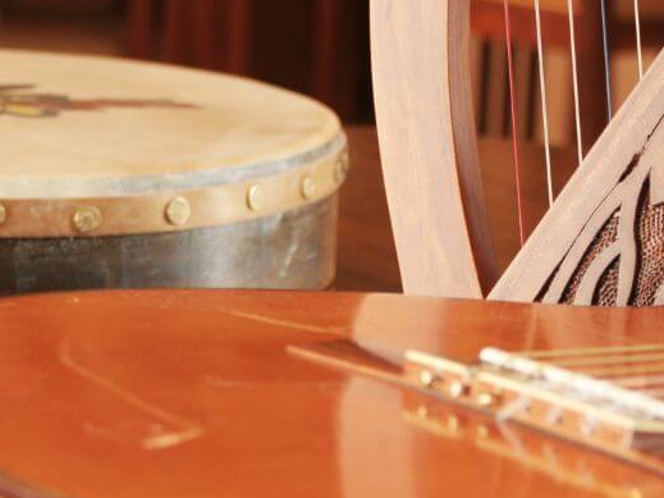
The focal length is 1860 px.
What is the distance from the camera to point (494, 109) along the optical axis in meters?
3.59

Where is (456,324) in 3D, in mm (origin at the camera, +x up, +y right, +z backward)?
(-38, 62, -932)

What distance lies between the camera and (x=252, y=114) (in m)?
1.68

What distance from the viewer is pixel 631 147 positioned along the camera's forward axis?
1119 mm

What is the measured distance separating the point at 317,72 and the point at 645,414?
4315 millimetres

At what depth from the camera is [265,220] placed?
1499mm

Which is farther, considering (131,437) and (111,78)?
(111,78)

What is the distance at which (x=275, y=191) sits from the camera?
1.50 meters

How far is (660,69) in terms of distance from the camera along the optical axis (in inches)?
44.7

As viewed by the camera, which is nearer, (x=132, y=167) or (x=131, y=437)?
(x=131, y=437)

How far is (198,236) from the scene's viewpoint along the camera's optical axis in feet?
4.76

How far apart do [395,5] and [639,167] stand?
7.8 inches

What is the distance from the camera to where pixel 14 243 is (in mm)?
1389

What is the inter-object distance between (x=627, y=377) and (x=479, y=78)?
3.09 m

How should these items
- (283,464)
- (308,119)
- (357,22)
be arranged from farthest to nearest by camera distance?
(357,22) → (308,119) → (283,464)

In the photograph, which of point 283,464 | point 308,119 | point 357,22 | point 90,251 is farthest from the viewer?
point 357,22

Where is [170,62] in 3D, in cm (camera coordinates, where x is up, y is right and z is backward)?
(50, -43, -502)

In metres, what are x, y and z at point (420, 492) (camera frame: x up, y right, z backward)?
(-0.09, 0.03, -0.68)

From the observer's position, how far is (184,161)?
146 centimetres

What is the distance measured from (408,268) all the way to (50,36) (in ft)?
17.6

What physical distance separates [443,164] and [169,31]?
380cm

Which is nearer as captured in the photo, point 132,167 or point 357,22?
point 132,167
